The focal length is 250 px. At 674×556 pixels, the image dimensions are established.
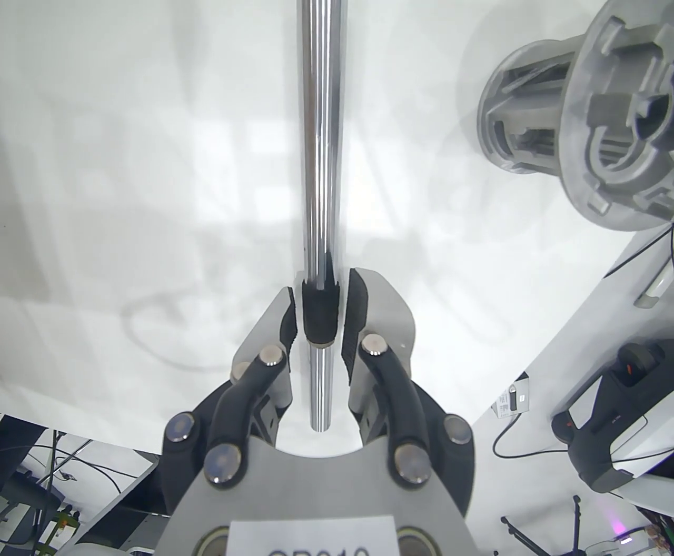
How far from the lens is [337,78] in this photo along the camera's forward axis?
3.27 inches

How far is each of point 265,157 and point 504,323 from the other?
0.155 m

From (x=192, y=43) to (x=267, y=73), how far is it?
1.12 inches

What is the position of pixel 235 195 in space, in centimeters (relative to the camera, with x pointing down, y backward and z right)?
(-3.6, -11.6, -4.3)

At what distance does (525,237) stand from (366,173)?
0.281 ft

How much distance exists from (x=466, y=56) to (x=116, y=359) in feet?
0.863

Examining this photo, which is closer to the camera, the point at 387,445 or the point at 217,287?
the point at 387,445

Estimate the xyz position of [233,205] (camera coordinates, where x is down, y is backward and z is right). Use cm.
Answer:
(-3.2, -11.8, -4.5)

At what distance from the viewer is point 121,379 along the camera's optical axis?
18.9cm

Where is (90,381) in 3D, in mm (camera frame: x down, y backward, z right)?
(84, -192, -189)

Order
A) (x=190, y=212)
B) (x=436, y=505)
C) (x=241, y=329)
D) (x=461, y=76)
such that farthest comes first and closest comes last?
(x=241, y=329) > (x=190, y=212) > (x=461, y=76) > (x=436, y=505)

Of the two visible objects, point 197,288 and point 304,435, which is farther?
point 304,435

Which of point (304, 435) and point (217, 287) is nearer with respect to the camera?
point (217, 287)

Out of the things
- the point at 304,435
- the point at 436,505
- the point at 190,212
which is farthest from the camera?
the point at 304,435

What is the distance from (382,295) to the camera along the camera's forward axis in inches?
3.85

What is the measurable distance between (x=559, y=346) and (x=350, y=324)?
1.100m

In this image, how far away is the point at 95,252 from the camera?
0.440 ft

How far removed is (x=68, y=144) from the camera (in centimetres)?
10.6

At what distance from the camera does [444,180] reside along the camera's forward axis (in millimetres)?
108

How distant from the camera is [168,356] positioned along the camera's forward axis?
17.4cm

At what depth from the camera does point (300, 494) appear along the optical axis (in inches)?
2.12

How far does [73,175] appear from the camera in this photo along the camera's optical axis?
4.45 inches
